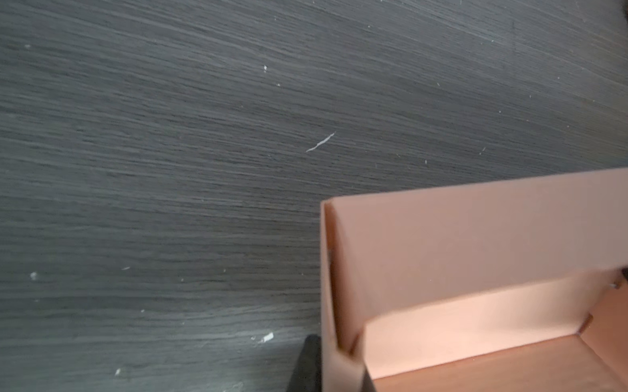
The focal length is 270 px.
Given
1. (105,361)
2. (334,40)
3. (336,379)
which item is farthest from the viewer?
(334,40)

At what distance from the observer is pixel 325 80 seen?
186mm

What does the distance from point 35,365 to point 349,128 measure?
0.200 meters

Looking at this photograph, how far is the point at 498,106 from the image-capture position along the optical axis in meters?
0.227

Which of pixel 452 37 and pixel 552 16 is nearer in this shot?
pixel 452 37

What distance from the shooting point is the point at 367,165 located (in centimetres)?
18.7

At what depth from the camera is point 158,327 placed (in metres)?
0.144

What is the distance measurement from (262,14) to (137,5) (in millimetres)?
71

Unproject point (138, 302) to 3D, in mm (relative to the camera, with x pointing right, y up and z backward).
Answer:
(-90, -51, -143)

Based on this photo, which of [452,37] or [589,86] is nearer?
[452,37]

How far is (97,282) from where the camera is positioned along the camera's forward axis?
0.139 meters

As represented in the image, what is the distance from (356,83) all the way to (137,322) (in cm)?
18.9

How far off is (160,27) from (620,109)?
0.442 m

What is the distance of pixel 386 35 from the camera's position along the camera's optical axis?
0.670ft

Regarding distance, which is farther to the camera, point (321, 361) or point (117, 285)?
point (117, 285)

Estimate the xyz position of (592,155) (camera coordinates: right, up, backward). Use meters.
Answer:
(0.280, 0.038, -0.255)

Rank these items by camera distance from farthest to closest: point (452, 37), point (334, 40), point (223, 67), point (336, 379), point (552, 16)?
point (552, 16)
point (452, 37)
point (334, 40)
point (223, 67)
point (336, 379)

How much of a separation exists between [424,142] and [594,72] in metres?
0.244

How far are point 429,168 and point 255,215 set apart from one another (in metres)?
0.132

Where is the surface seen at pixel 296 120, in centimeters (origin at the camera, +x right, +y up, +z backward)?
(-1.0, 4.6, -17.7)

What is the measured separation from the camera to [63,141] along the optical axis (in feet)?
0.469

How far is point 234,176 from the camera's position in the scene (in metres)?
0.163

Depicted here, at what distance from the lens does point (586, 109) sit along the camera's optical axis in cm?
26.1
